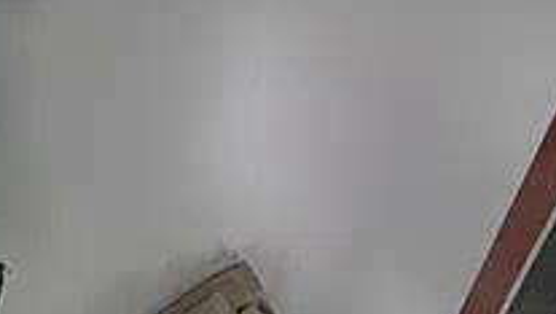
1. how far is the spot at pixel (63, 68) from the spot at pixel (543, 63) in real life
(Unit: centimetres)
39.4
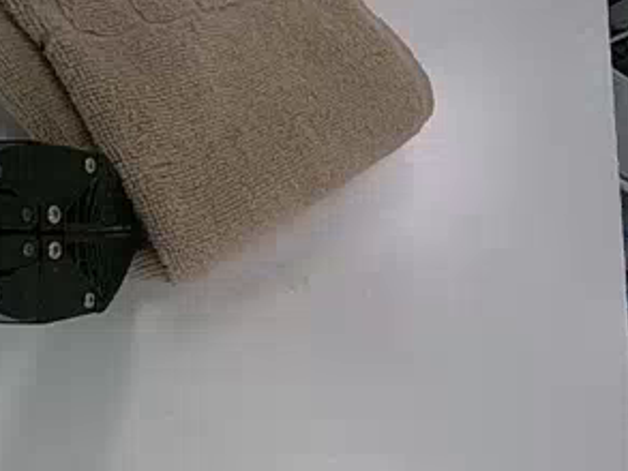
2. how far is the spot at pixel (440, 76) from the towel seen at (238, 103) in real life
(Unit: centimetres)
17.6
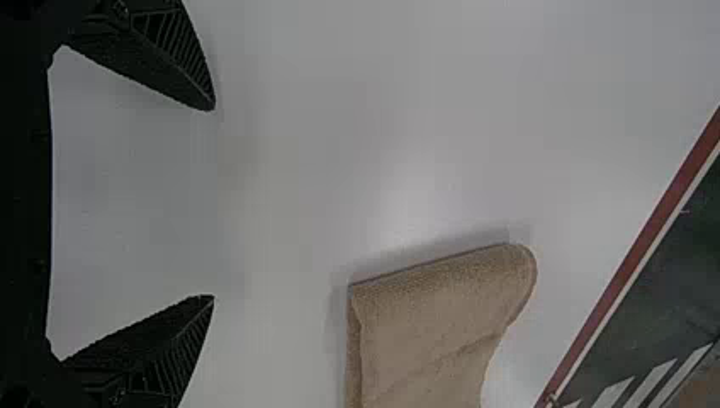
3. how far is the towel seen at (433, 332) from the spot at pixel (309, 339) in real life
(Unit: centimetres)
10.9
